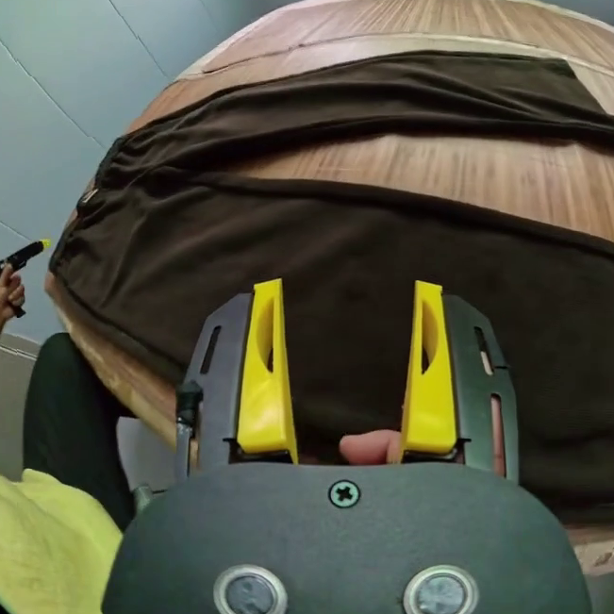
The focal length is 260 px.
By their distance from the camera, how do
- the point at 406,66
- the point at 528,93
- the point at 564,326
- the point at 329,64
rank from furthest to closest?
the point at 329,64, the point at 406,66, the point at 528,93, the point at 564,326

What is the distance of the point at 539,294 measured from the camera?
17.3 centimetres

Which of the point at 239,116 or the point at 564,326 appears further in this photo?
the point at 239,116

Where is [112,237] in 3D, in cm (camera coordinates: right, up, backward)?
(-39.7, 13.1, -44.8)

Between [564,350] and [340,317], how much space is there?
20.2 cm

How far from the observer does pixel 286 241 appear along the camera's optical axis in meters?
0.279

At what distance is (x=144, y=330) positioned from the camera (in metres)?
0.322

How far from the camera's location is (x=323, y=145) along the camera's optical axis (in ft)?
1.039

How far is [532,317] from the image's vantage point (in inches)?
6.73

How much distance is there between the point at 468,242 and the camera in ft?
0.691

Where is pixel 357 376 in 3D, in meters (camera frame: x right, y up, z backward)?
(0.041, -0.058, -0.211)

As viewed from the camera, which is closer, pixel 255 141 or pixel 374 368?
pixel 374 368

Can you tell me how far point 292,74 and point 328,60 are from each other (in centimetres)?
8.1

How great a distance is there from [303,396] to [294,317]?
72 mm

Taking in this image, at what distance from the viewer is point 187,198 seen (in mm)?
374

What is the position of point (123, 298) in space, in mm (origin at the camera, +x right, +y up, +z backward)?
(-293, 9, -368)

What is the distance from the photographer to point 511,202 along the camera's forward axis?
207 mm

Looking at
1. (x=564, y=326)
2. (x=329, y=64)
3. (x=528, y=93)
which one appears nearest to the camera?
(x=564, y=326)

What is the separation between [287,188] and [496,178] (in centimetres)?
24.5

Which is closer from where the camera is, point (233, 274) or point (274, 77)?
point (233, 274)

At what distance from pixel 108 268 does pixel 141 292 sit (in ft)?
0.492

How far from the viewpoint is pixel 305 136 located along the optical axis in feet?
1.066

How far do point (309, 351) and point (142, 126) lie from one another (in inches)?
31.57
